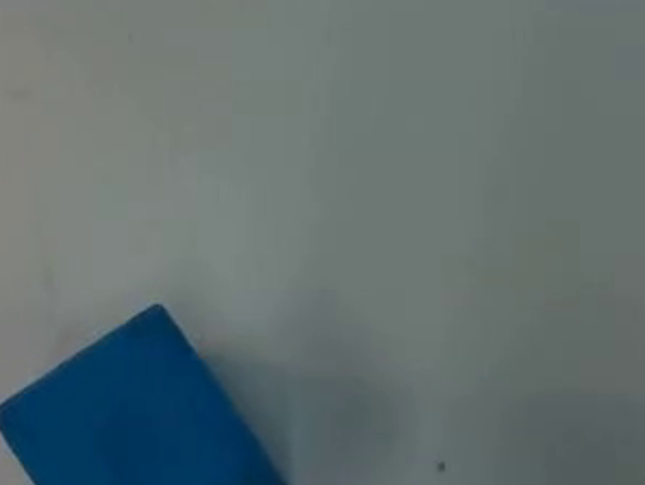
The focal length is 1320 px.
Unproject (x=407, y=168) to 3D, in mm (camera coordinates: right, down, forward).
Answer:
(25, -21, 386)

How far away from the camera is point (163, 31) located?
407 millimetres

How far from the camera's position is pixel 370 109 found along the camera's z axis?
393mm

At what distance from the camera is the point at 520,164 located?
38.4cm

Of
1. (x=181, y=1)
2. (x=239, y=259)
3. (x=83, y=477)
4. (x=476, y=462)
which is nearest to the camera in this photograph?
(x=83, y=477)

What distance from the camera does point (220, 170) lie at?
390 mm

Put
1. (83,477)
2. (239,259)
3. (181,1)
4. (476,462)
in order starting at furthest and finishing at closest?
(181,1), (239,259), (476,462), (83,477)

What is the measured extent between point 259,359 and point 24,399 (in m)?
0.073

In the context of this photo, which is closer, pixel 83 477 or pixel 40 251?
pixel 83 477

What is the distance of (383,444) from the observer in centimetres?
35.9

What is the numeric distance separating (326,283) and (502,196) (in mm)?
57

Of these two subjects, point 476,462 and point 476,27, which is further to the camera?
point 476,27

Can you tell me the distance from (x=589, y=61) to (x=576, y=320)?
8.0cm

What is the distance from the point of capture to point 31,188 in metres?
0.393

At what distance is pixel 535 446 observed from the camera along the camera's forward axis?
0.355 meters

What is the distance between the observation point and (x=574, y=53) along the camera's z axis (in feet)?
1.295

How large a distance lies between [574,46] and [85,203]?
15.0cm

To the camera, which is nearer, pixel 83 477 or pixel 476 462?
pixel 83 477

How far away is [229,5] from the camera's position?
1.341 ft

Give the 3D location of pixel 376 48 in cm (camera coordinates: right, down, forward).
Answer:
(1.6, -5.7, 40.0)

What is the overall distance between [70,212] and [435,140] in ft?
0.352

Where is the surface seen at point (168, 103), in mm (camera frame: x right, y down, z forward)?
(-45, -41, 399)

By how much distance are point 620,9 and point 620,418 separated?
125 mm
